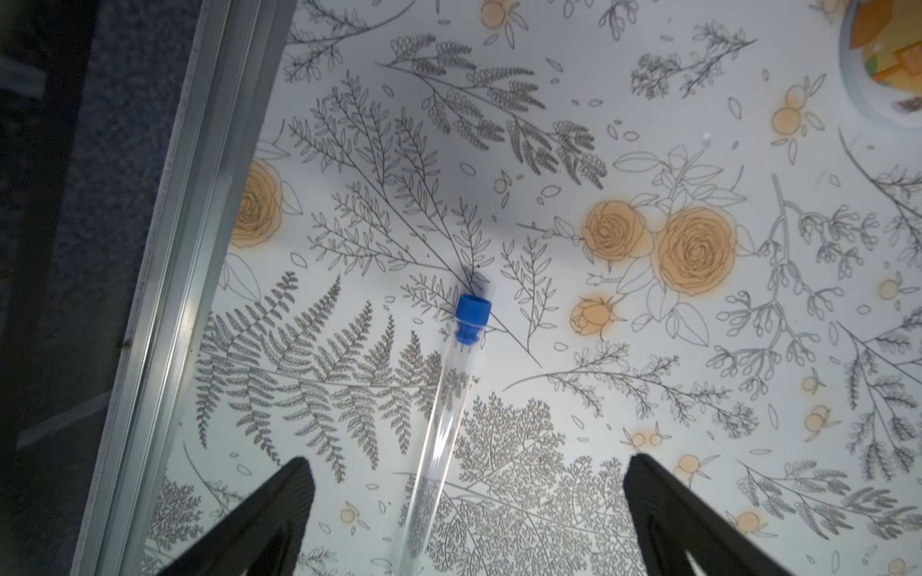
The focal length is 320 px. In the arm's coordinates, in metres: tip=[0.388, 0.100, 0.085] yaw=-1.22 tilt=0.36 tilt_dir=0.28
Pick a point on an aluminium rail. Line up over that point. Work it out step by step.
Aluminium rail: pixel (164, 299)
Where the gripper would land: (462, 377)
Gap right in the picture ~ -0.179 m
Gap up in the picture ~ 0.032 m
Picture right, in the arm's axes = (cos(yaw), sin(yaw)) = (cos(-1.22), sin(-1.22)) = (0.344, -0.939)
Picture up, in the arm's axes = (-sin(yaw), cos(yaw)) = (0.939, 0.344)
Move = gap right * picture right + gap up * picture up = -0.179 * (0.344, -0.939) + 0.032 * (0.939, 0.344) = (-0.032, 0.179) m
Target = tip + move = (0.388, 0.100) + (-0.032, 0.179) = (0.356, 0.279) m
Length of the move = sqrt((-0.032)**2 + 0.179**2) = 0.182 m
Lined up already (within 0.02 m)? 0.182 >= 0.02, so no
